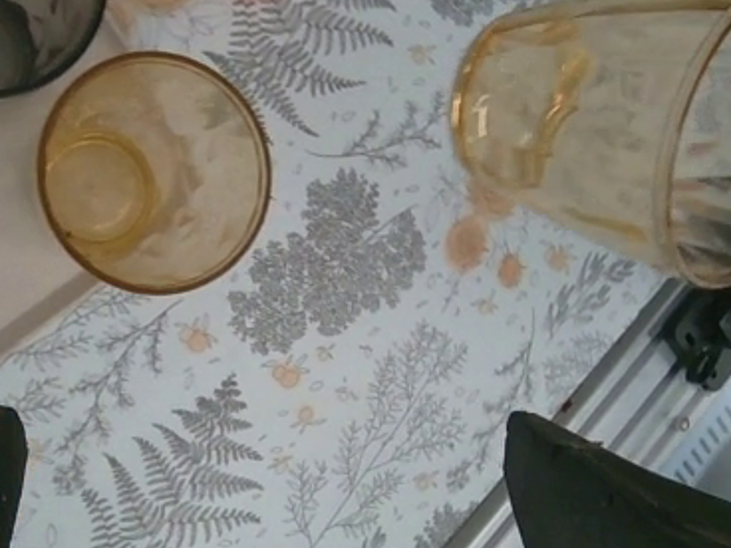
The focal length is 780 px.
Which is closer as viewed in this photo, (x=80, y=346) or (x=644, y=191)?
(x=644, y=191)

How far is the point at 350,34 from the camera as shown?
17.89 inches

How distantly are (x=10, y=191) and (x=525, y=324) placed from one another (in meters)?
0.328

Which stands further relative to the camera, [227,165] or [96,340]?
[96,340]

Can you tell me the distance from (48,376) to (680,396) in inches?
17.66

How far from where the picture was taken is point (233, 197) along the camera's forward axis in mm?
293

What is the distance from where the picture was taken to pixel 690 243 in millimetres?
240

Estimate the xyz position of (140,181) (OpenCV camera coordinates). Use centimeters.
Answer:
(-11.6, -4.8, 39.2)

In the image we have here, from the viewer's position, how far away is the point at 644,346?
0.578m

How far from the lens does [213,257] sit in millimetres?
283

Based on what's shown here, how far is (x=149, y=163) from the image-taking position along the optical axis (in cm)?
39.0

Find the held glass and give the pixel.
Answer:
(650, 118)

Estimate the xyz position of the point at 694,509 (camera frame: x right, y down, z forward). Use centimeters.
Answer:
(3.9, 2.8, 9.7)

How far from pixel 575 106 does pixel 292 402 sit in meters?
0.270

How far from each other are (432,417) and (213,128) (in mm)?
270

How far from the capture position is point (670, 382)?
0.593 metres

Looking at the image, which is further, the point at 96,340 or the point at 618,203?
the point at 96,340

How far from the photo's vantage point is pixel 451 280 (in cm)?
49.7
